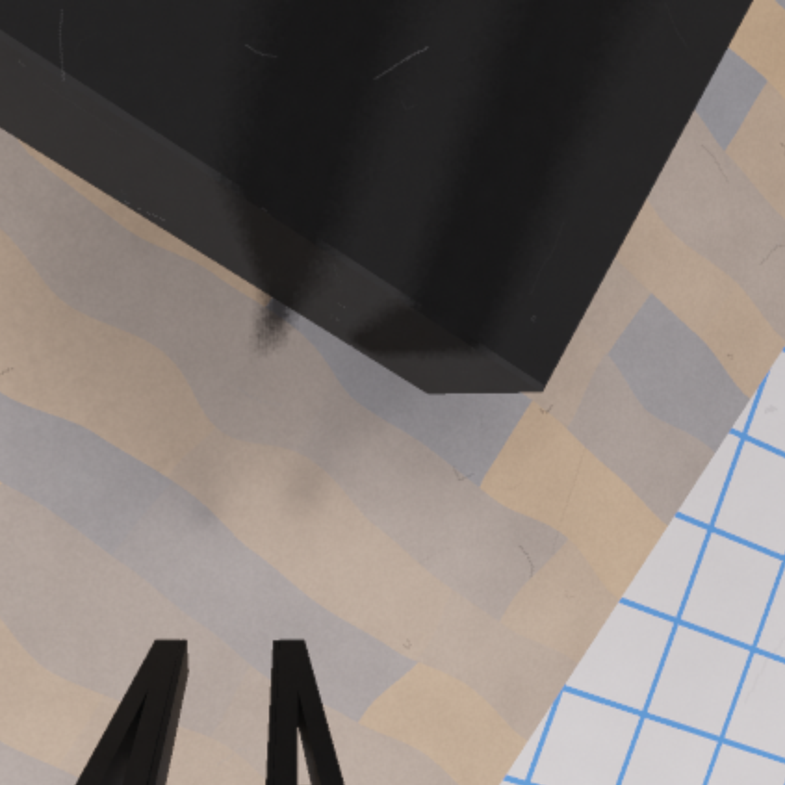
- Determine the displacement, expressed in the gripper frame, that brings the fingertips to the box at column 368, row 149. I need it in mm. Roughly is fine.
= right by 20; up by 72; forward by 14
- How far must the end effector travel sideways and vertically to aim directly at the spot at column 39, row 62 (mm)? Roughly is fine.
= left by 21; up by 82
- If we only count the gripper's forward direction, how far is the spot at column 39, row 62 from the fingertips (mm)? Roughly is fine. Digits only.
= 8
